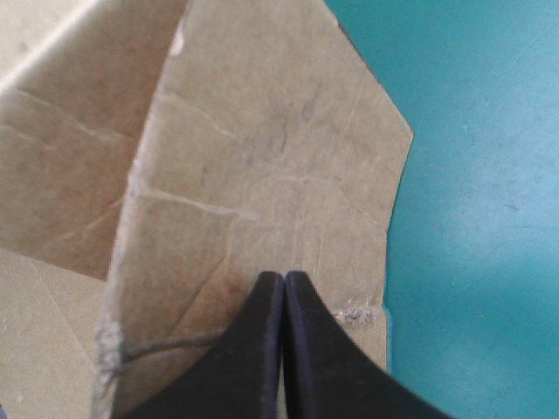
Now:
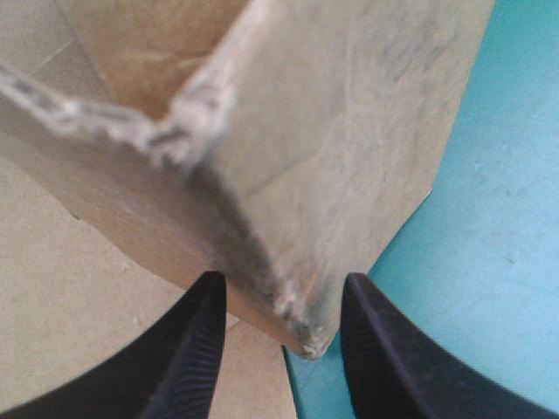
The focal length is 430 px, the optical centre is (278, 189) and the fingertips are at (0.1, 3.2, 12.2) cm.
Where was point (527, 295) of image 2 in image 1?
[536, 236]
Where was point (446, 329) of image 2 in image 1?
[470, 281]
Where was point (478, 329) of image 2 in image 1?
[499, 276]
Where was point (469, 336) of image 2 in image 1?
[493, 284]
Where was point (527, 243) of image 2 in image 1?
[527, 188]
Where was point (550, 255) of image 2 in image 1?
[551, 194]
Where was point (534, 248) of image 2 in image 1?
[535, 191]
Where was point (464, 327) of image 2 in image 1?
[485, 277]
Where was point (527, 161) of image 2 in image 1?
[513, 111]
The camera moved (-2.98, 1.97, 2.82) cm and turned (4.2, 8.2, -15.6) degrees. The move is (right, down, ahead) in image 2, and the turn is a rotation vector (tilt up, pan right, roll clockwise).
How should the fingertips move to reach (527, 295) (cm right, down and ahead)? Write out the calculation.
Match in image 1: (536, 236)
Lens distortion: small
With the camera's turn undone = (536, 236) rotated by (-4.2, -8.2, 15.6) degrees = (438, 320)
Parallax in x = 438 - 527 = -89 px
Pixels from centre = 438 - 278 = 160 px
Depth = (focal length × move right - pixels from centre × move ahead) / parallax = (430 × (-2.98) - 160 × 2.82) / (-89) = (-1281.4 - 451.2) / (-89) = -1732.6 / (-89) = 19.5 cm
Right of the camera ≈ 11.2 cm
Down from the camera ≈ 4.7 cm
Offset = (right, down, depth) - fingertips = (11.2, 4.7, 19.5) - (0.1, 3.2, 12.2) = (11.1, 1.5, 7.3) cm
Is that point where the fingertips would close? no
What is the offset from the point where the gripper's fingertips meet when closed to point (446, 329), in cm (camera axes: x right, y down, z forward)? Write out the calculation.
Match in image 1: (470, 281)
Lens distortion: small
With the camera's turn undone = (470, 281) rotated by (-4.2, -8.2, 15.6) degrees = (370, 348)
Parallax in x = 370 - 446 = -76 px
Pixels from centre = 370 - 278 = 92 px
Depth = (focal length × move right - pixels from centre × move ahead) / parallax = (430 × (-2.98) - 92 × 2.82) / (-76) = (-1281.4 - 259.44) / (-76) = -1540.84 / (-76) = 20.3 cm
Right of the camera = (x - centre x) × depth / focal length = (446 - 278) × 20.3 / 430 = 7.9 cm
Down from the camera = (y - centre y) × depth / focal length = (329 - 189) × 20.3 / 430 = 6.6 cm
Offset = (right, down, depth) - fingertips = (7.9, 6.6, 20.3) - (0.1, 3.2, 12.2) = (7.8, 3.4, 8.1) cm
Is that point where the fingertips would close? no
